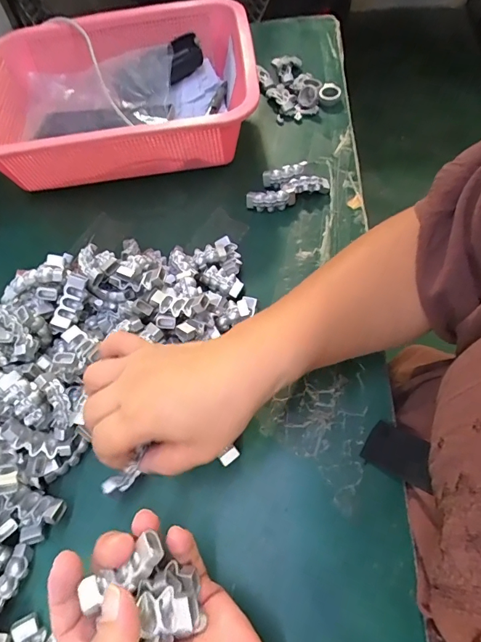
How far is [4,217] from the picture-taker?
440 millimetres

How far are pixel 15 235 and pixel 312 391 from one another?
1.133 feet

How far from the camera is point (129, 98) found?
0.450 meters

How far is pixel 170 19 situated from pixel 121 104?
126 millimetres

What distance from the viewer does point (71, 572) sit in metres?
0.206

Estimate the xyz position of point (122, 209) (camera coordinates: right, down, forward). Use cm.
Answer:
(-12.6, -11.9, 43.3)

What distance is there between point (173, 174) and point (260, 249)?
0.143 m

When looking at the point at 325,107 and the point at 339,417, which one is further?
the point at 325,107

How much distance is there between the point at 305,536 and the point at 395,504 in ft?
0.216

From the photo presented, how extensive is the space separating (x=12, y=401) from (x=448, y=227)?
1.048ft

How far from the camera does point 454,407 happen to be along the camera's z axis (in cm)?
23.6

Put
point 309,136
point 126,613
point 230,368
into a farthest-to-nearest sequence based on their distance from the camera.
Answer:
point 309,136 > point 230,368 > point 126,613

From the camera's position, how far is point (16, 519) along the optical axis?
0.283 meters

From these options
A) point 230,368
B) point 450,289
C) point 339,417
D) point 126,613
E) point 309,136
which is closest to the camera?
point 126,613

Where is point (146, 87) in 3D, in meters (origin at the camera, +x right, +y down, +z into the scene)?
(-0.105, -0.260, 0.452)

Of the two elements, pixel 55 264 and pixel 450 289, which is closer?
pixel 450 289

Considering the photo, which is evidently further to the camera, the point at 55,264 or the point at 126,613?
the point at 55,264

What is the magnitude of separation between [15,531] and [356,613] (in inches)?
9.23

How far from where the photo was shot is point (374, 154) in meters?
1.418

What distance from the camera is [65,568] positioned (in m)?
0.205

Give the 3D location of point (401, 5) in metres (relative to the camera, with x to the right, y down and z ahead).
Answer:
(0.730, -1.439, 1.897)

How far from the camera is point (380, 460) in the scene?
0.299 metres

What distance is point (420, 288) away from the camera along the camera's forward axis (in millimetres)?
289
